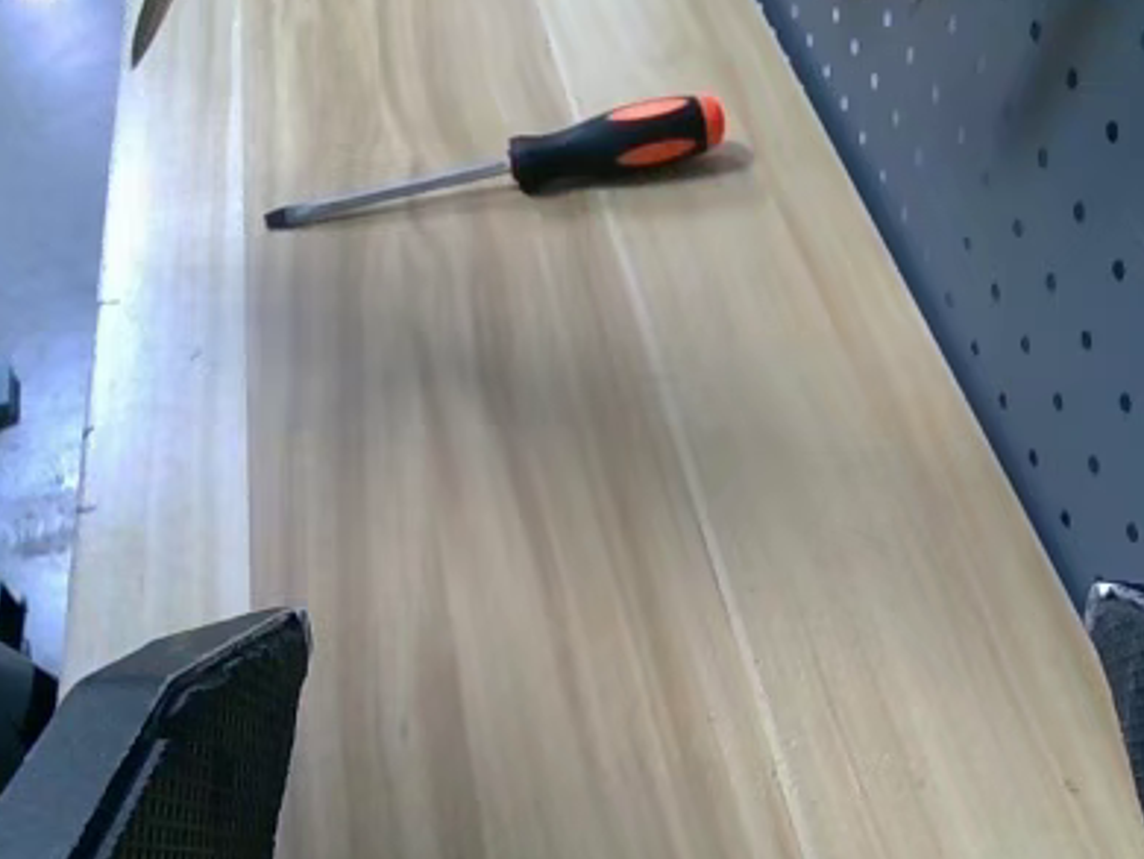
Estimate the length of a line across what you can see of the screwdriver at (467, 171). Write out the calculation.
Actual size ≈ 17.8 cm
Endpoints: (269, 211), (723, 120)
Apparent size = √((723 - 269)² + (211 - 120)²) = 463 px
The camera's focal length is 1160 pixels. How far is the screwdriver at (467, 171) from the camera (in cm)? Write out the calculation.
Distance = focal length · actual size / apparent size = 1160 · 17.8 / 463 = 44.6 cm
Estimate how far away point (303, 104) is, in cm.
47.9
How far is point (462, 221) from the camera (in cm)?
43.6
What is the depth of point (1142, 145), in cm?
28.0
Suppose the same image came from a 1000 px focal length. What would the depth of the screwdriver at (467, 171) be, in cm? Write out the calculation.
Distance = focal length · actual size / apparent size = 1000 · 17.8 / 463 = 38.4 cm
